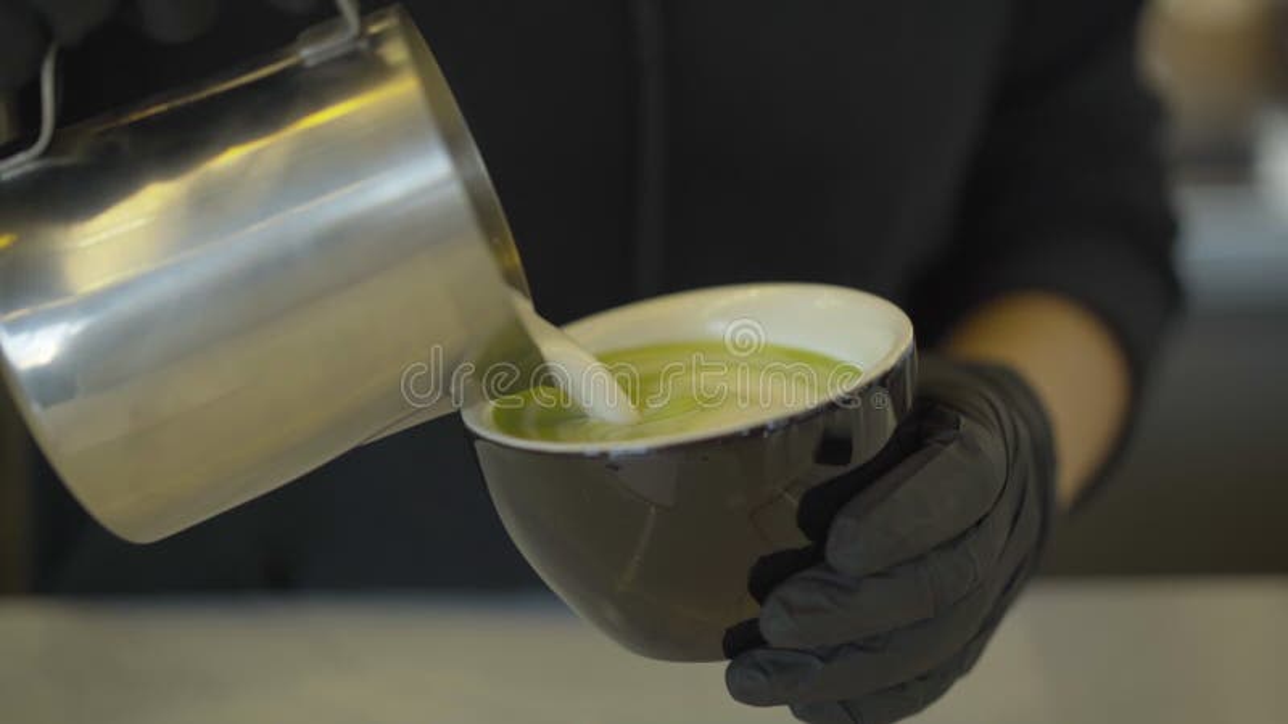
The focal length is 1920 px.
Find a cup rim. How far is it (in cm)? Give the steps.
Position in the image: (731, 430)
Endpoints: (470, 433), (912, 327)
Apparent span = √((912 − 470)² + (433 − 327)²) = 455 px
Actual span ≈ 10.4 cm
Distance from the camera = focal length × actual span / apparent span = 1920 × 10.4 / 455 = 43.9 cm
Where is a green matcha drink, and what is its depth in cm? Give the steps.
Position in the image: (677, 391)
Endpoints: (493, 417), (857, 369)
Apparent span = √((857 − 493)² + (417 − 369)²) = 367 px
Actual span ≈ 9.3 cm
Distance from the camera = focal length × actual span / apparent span = 1920 × 9.3 / 367 = 48.7 cm
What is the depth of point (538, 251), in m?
0.64
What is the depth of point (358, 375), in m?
0.42
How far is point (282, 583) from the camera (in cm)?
68.8
